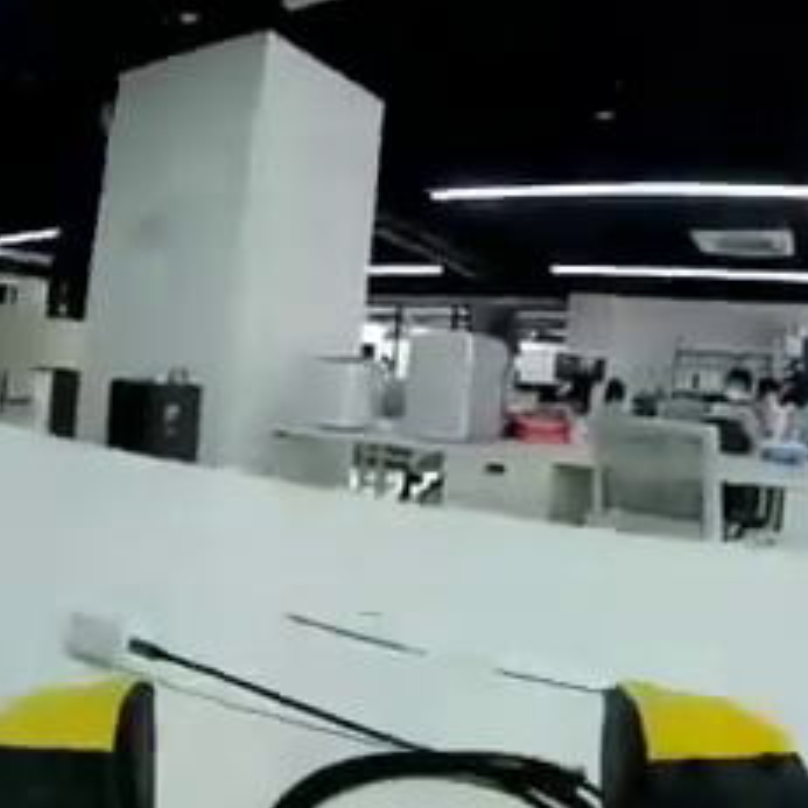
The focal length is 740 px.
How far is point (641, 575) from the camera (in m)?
0.79
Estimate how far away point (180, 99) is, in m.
3.52
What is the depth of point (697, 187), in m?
4.67
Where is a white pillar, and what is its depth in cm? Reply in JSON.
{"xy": [246, 148], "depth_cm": 327.4}
